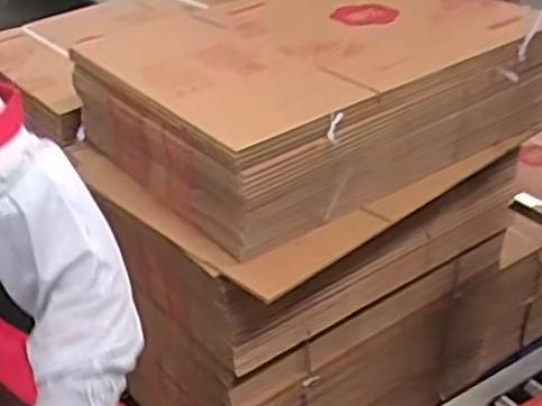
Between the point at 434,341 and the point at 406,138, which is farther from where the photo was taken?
the point at 434,341

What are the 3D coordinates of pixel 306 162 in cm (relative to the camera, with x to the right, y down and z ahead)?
(5.2, -5.9, 114.4)

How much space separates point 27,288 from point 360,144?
2.098 feet

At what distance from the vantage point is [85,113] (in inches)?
59.04

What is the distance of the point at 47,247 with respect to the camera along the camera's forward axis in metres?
0.624

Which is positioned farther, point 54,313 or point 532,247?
point 532,247

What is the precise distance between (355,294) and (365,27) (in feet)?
1.609

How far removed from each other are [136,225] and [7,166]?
2.505 ft

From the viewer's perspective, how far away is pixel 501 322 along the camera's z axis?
6.365 ft

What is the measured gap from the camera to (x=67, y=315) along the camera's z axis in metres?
0.640

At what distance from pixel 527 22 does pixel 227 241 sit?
62.6cm

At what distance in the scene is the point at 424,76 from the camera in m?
1.213

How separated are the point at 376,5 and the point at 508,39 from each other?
0.978ft

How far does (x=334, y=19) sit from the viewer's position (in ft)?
4.924

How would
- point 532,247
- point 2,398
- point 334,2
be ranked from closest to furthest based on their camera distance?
1. point 2,398
2. point 334,2
3. point 532,247

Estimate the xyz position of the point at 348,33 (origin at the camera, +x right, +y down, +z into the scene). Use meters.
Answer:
(0.138, -0.306, 1.444)

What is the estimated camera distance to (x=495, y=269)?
1.787 metres

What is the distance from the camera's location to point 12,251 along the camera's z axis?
24.91 inches

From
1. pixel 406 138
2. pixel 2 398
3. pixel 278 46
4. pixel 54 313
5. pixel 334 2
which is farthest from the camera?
pixel 334 2

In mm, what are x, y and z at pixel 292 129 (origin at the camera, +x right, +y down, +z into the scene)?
(29, -103, 1110)

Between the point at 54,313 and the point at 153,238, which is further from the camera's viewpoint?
the point at 153,238

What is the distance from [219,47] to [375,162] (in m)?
0.396

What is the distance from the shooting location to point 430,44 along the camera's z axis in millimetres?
1333
